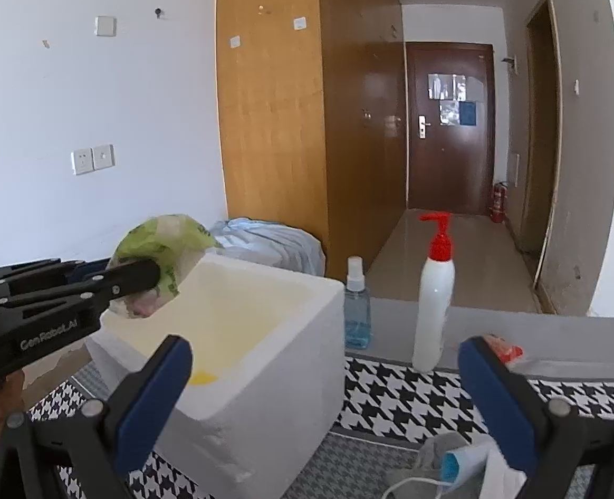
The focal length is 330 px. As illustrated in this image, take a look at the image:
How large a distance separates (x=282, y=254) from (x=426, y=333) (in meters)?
1.044

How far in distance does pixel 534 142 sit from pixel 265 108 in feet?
6.895

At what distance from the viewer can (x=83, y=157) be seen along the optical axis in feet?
3.034

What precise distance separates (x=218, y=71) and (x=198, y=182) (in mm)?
598

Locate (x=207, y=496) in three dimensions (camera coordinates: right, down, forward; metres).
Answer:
(-0.097, 0.231, 0.227)

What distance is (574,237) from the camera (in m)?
1.231

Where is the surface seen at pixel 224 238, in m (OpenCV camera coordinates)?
(-0.403, -0.055, 1.554)

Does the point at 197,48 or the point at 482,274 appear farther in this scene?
the point at 482,274

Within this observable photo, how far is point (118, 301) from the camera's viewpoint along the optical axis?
185mm

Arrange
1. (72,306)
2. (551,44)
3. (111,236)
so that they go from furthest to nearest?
(551,44) → (111,236) → (72,306)

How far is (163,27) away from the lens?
1.082m

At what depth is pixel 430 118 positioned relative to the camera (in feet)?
10.852

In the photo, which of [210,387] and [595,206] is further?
[595,206]

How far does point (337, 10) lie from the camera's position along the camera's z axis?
51.66 inches

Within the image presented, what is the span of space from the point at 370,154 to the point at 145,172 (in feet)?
4.710

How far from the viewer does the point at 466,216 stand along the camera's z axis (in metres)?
3.401

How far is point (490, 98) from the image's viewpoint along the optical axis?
2.910 meters

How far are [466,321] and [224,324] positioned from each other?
0.358m

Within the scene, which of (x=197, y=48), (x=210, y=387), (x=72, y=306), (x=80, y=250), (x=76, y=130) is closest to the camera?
(x=72, y=306)

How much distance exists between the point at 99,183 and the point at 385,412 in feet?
3.878

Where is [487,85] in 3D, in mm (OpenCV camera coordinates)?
(1998, -1844, 2861)

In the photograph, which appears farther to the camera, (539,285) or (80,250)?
(539,285)

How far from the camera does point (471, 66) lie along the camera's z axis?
2865 millimetres
